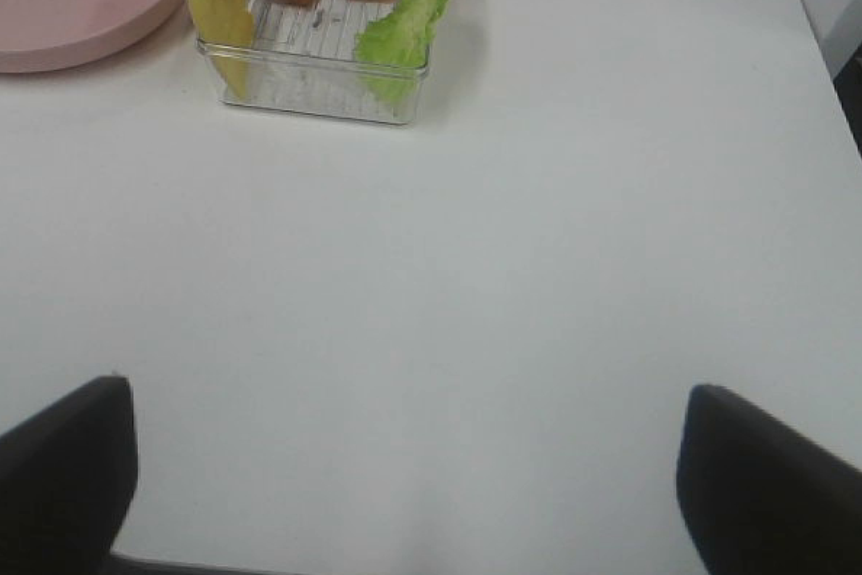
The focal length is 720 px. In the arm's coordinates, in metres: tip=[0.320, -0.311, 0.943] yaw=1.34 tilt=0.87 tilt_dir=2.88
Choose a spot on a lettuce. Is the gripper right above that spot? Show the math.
Lettuce: at (409, 9)
Where the gripper would land: (384, 561)
Gap right in the image ≈ 0.012 m
Gap up in the image ≈ 0.304 m
Image right, in the arm's axes = (cos(yaw), sin(yaw)) = (cos(1.34), sin(1.34)) = (0.229, 0.973)
Image up, in the arm's axes = (-sin(yaw), cos(yaw)) = (-0.973, 0.229)
Move = gap right × image right + gap up × image up = 0.012 × (0.229, 0.973) + 0.304 × (-0.973, 0.229) = (-0.293, 0.081) m
Goal = tip + move = (0.320, -0.311) + (-0.293, 0.081) = (0.027, -0.230) m
Distance to move = √((-0.293)² + 0.081²) = 0.304 m
Lined up (within 0.02 m)? 0.304 ≥ 0.02, so no
